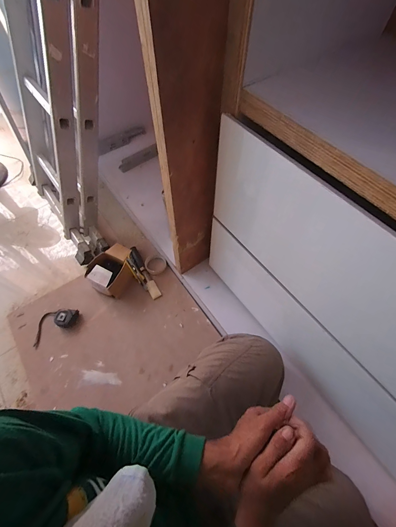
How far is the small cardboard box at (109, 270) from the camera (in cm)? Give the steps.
Opposite edges: (130, 249), (96, 290)
Actual size ≈ 20.4 cm
Apparent size = sqrt((130 - 96)^2 + (290 - 249)^2) = 53 px
Focal length ≈ 250 px
Depth = focal length * actual size / apparent size = 250 * 20.4 / 53 = 96.2 cm
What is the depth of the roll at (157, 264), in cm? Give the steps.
Opposite edges: (144, 264), (167, 264)
Actual size ≈ 9.3 cm
Apparent size = 167 - 144 = 23 px
Depth = focal length * actual size / apparent size = 250 * 9.3 / 23 = 101.1 cm
